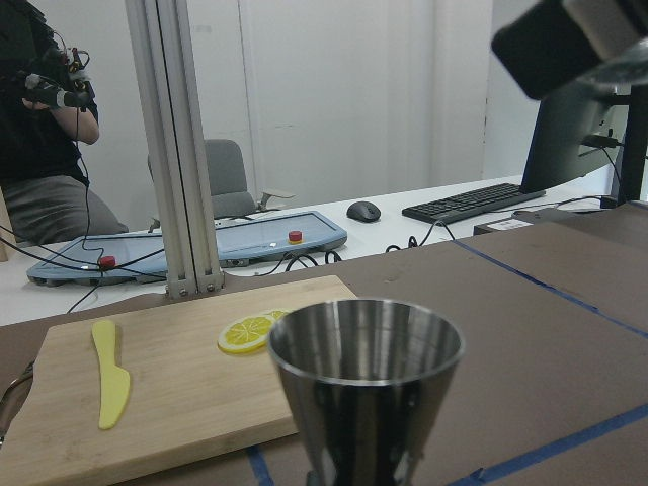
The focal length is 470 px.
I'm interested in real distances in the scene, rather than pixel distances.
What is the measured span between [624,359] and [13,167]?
1.500m

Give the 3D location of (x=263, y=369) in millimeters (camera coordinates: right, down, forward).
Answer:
(-53, 108, 413)

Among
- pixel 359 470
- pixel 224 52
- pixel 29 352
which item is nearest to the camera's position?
pixel 359 470

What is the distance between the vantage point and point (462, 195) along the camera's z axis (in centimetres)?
135.4

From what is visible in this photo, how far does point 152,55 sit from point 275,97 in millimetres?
2087

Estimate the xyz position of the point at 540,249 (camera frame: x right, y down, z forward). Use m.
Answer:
(0.321, 0.006, 0.702)

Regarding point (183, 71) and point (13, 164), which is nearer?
point (183, 71)

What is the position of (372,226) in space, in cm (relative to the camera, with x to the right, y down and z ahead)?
(11.9, -4.8, 118.1)

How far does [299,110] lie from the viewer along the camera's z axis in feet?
8.426

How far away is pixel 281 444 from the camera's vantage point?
35.0 centimetres

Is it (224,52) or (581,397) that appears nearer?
(581,397)

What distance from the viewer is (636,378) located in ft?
1.334

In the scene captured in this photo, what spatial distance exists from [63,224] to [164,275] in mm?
534

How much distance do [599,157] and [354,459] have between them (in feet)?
3.710

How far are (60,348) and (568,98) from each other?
875 millimetres

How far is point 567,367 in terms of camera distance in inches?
16.80

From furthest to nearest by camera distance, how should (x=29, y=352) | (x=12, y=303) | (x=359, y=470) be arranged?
(x=12, y=303) > (x=29, y=352) > (x=359, y=470)

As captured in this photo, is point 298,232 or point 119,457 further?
point 298,232

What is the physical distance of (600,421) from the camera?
0.358 m

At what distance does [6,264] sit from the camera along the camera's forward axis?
1.042m

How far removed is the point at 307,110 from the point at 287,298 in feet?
7.200

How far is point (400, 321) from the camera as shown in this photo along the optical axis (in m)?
0.139

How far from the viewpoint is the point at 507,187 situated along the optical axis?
1.410 metres
